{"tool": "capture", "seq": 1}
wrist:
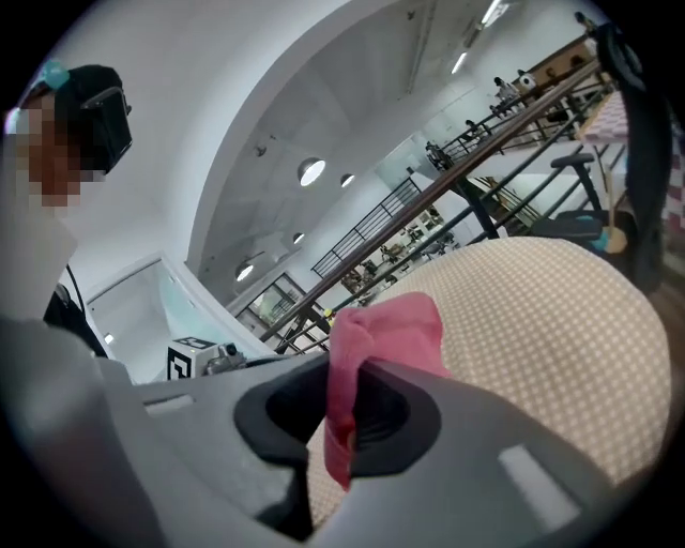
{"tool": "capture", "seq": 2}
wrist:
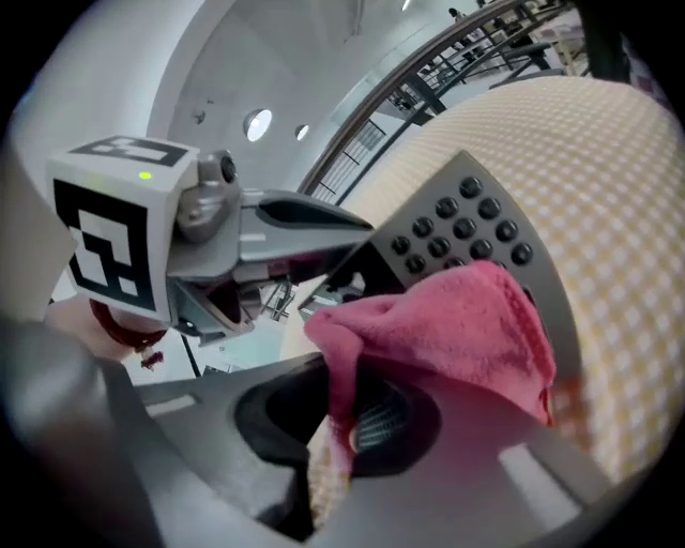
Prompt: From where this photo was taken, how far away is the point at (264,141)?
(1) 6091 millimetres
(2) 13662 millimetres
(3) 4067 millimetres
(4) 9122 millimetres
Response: (3) 4067 millimetres

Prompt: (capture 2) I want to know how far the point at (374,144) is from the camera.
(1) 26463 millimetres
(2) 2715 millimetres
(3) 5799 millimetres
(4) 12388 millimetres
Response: (3) 5799 millimetres

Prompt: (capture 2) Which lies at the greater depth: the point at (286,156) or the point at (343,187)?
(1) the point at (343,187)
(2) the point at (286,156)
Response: (1) the point at (343,187)

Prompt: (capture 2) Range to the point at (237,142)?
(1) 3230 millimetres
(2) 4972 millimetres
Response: (1) 3230 millimetres

